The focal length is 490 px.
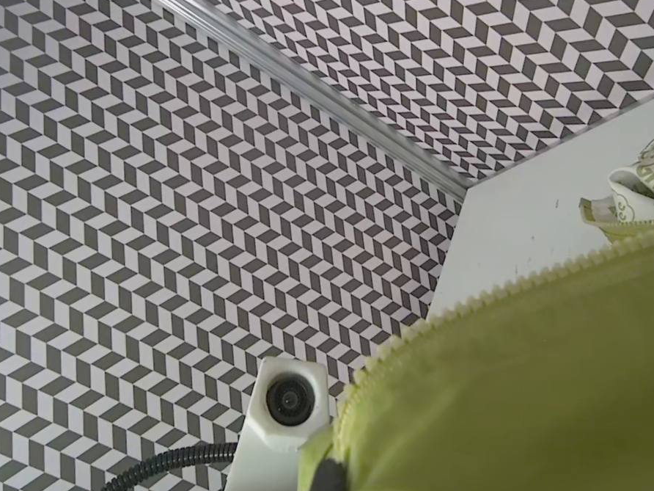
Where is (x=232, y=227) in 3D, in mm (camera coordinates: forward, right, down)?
(843, -159, -30)

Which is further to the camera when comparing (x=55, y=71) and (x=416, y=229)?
(x=416, y=229)

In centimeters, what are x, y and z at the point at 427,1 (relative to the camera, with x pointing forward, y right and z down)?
(62.1, 13.3, -30.0)

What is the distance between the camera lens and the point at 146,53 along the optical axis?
2.608 ft

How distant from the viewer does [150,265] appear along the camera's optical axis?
792 millimetres

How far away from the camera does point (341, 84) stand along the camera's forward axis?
85.0 centimetres

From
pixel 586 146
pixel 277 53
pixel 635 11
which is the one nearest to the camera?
pixel 635 11

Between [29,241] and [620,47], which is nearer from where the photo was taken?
[620,47]

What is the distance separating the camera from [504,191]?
85.0 centimetres

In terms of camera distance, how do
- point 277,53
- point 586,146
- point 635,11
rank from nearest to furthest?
1. point 635,11
2. point 586,146
3. point 277,53

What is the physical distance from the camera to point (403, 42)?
27.71 inches

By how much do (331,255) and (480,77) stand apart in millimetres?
378

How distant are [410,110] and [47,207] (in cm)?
60.3

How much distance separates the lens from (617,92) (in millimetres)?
630

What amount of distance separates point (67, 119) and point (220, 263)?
1.054 ft

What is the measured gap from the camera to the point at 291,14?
2.439 ft

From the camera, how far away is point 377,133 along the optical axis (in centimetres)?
91.3

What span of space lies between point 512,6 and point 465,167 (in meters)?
0.360

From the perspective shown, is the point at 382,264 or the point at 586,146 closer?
the point at 586,146

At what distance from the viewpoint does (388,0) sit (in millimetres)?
644

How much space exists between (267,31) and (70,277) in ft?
1.582

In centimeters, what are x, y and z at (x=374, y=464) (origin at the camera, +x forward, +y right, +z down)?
(9.4, 0.9, 3.7)

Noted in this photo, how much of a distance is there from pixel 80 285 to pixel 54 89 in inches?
11.31
